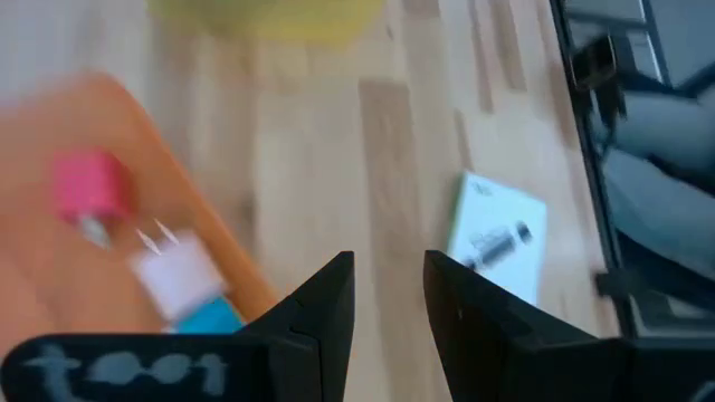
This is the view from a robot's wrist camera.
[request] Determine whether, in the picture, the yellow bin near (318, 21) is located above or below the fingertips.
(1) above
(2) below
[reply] 1
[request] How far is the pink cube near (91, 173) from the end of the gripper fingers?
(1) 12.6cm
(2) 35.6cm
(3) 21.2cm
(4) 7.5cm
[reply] 3
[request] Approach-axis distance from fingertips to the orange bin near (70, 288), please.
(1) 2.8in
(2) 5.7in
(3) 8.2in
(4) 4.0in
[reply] 4
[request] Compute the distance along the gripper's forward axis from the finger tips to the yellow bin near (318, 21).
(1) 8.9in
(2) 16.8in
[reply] 1
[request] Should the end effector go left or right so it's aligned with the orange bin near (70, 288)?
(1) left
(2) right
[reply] 1
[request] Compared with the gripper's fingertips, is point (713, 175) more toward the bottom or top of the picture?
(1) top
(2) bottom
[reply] 1
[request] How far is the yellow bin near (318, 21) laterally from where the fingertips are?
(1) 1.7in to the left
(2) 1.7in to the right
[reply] 1
